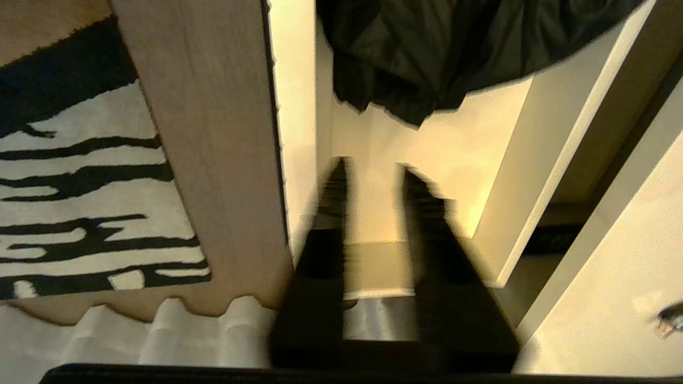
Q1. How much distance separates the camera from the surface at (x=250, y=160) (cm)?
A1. roughly 65.0cm

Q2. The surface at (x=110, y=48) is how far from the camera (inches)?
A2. roughly 19.6in

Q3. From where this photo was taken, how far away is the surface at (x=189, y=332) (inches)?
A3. roughly 34.1in

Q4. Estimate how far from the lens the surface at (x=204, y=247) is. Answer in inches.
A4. roughly 30.4in

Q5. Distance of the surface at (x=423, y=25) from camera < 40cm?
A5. yes

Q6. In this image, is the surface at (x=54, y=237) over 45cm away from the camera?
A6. yes

